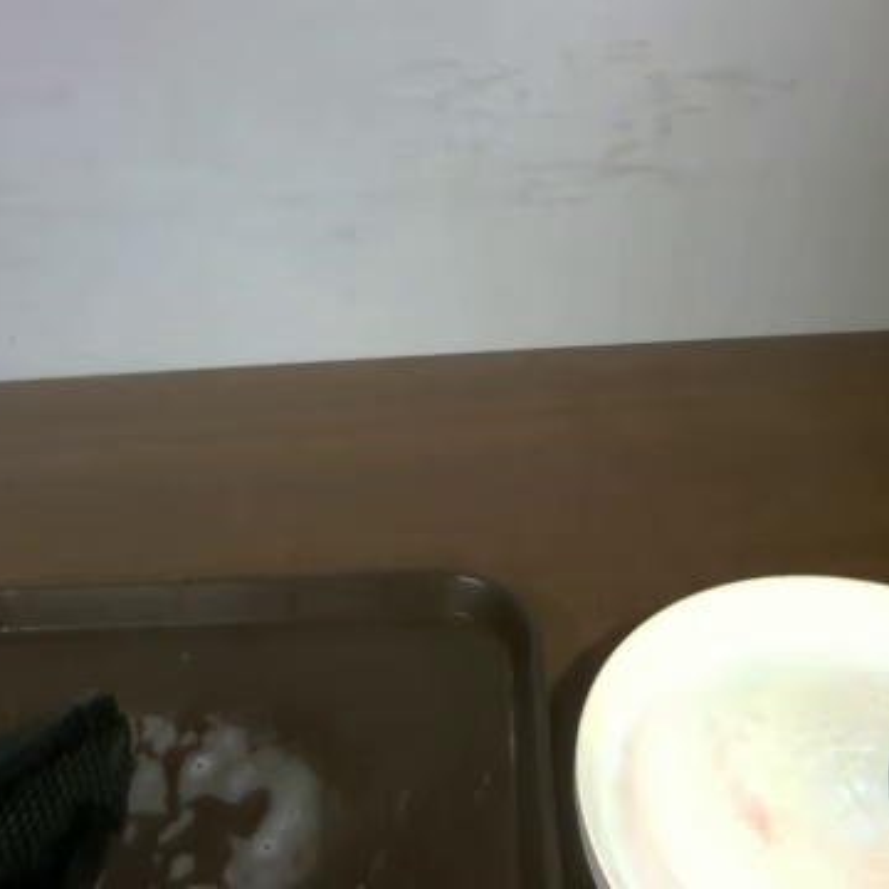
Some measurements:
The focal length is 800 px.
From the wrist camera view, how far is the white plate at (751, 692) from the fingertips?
24.8 cm.
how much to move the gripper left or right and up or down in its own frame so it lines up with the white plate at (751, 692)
9.5 cm right, then 14.9 cm down.
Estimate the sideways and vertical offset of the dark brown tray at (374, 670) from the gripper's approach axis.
5.8 cm left, then 15.9 cm down.
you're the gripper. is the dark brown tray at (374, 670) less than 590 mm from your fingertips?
Yes.
